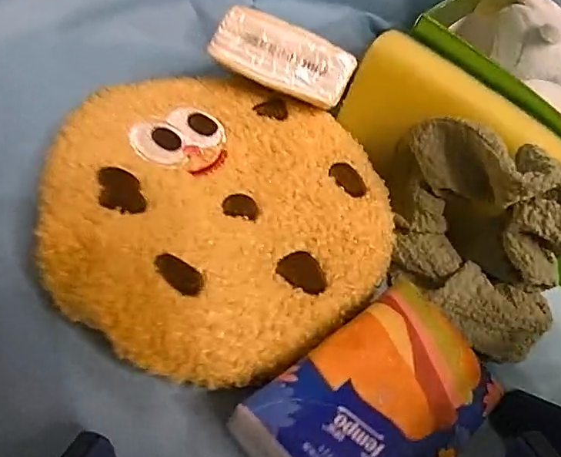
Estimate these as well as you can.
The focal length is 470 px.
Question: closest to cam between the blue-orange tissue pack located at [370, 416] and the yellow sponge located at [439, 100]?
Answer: blue-orange tissue pack

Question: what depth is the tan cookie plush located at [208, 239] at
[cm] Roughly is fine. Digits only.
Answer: 14

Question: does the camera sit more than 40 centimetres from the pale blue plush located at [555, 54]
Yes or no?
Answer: No

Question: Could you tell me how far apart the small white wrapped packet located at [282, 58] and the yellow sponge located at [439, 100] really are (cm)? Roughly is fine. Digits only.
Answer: 6

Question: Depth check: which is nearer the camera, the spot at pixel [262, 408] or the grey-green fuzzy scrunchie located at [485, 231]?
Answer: spot at pixel [262, 408]

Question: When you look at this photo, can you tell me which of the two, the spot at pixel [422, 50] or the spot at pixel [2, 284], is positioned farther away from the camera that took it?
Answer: spot at pixel [422, 50]

